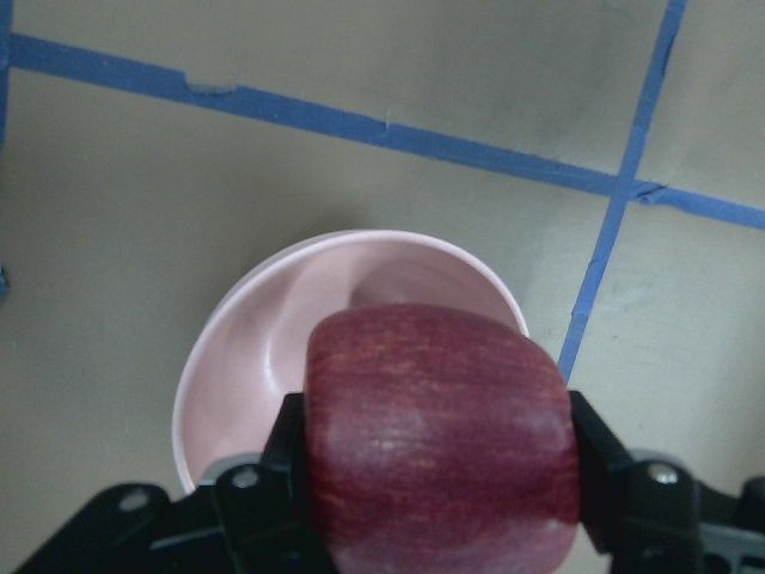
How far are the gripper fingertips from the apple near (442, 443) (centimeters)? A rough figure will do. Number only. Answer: 4
